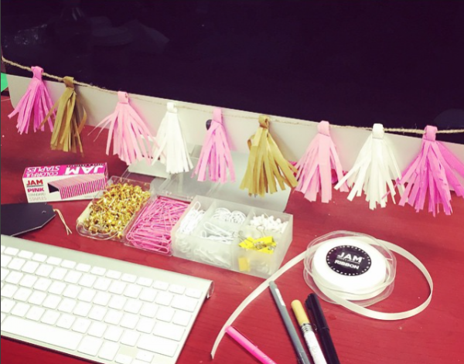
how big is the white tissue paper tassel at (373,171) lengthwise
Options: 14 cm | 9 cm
9 cm

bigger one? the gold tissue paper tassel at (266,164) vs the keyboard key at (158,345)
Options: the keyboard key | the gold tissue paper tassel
the gold tissue paper tassel

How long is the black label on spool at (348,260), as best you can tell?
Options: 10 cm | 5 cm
5 cm

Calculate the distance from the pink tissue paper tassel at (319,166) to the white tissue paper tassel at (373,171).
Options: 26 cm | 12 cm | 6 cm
6 cm

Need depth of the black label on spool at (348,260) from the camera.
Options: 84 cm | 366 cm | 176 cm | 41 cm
84 cm

